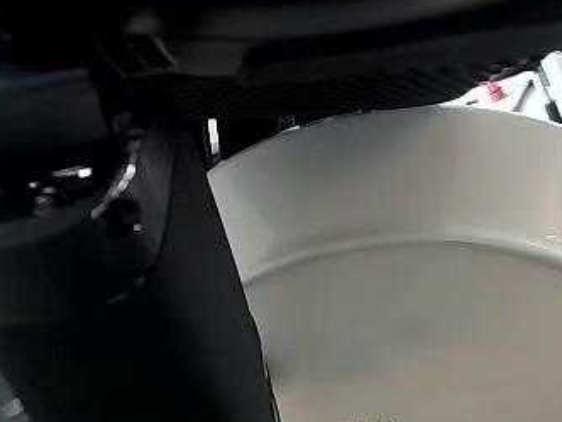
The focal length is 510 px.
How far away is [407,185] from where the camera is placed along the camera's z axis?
91 millimetres

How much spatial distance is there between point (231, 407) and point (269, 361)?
0.098 ft

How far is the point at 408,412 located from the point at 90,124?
90mm

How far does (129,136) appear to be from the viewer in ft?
0.20

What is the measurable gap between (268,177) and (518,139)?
4.5 cm

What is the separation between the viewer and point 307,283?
0.310ft

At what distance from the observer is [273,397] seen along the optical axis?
4.06 inches

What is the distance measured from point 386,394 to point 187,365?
0.183 feet

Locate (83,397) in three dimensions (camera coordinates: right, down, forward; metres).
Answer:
(-0.026, 0.025, 0.066)

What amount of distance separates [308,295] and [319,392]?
27 millimetres

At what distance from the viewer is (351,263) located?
9.1cm

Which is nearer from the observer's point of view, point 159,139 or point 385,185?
point 159,139

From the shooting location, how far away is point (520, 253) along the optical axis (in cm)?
8.7

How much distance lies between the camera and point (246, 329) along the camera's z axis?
80mm

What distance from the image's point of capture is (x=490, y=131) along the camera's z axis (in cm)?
9.3

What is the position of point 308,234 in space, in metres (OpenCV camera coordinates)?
(0.005, 0.004, 0.093)

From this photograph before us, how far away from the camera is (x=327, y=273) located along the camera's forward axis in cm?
9.3

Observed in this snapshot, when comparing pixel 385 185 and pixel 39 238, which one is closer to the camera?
pixel 39 238

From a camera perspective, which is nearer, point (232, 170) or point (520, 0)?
point (520, 0)

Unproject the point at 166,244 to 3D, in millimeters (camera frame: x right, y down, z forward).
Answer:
(-14, 4, 61)

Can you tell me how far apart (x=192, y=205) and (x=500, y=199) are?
0.05 meters
